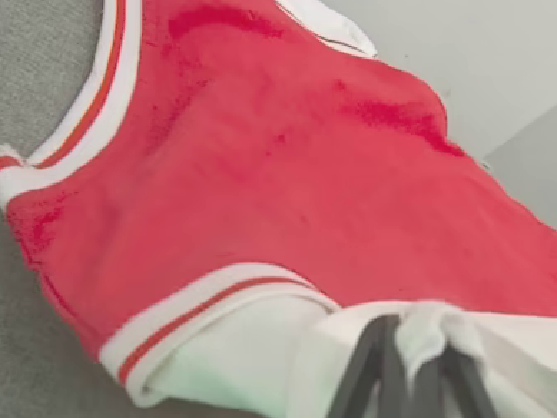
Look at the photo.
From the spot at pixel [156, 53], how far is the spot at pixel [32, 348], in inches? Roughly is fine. 5 inches
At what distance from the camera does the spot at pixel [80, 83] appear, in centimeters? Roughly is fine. 26 centimeters
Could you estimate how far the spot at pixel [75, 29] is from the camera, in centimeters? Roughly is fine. 27 centimeters
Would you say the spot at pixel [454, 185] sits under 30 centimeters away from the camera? no
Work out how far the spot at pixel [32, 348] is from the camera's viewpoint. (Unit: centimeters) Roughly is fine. 20 centimeters
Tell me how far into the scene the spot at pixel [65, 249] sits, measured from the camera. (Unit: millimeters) 209 millimeters
